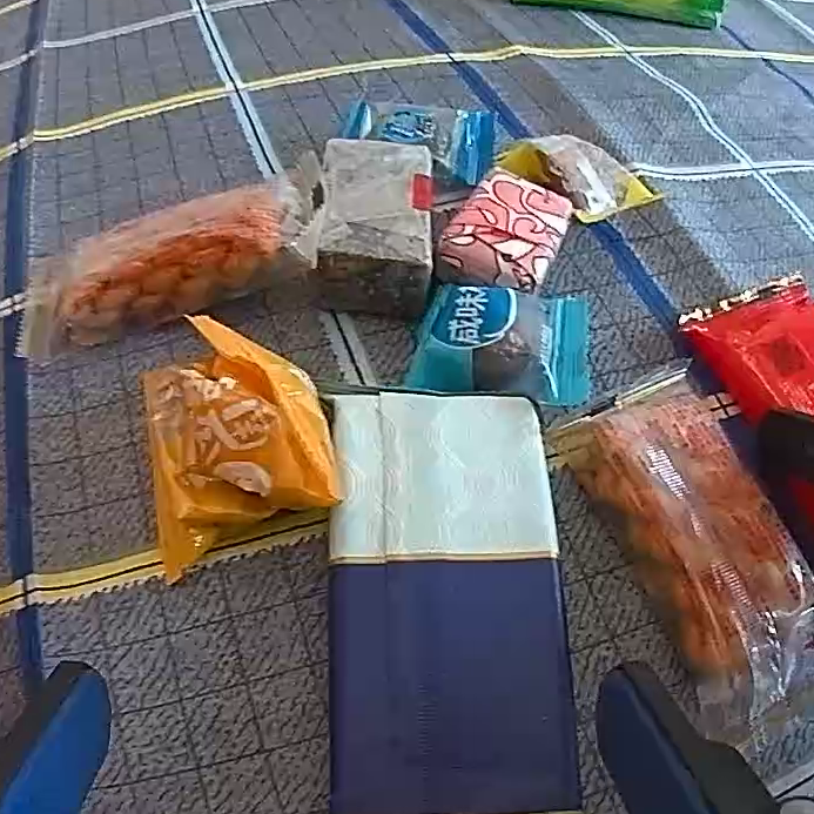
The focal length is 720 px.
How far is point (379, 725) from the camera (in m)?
0.146
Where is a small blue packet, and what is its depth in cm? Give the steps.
Position in the image: (481, 338)
Endpoints: (417, 333), (586, 354)
Apparent size = √((586 - 417)² + (354 - 333)²) = 170 px
Physical size ≈ 4.6 cm
Depth = focal length × physical size / apparent size = 720 × 4.6 / 170 = 19.5 cm
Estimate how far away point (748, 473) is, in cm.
17.3
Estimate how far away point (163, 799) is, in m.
0.151
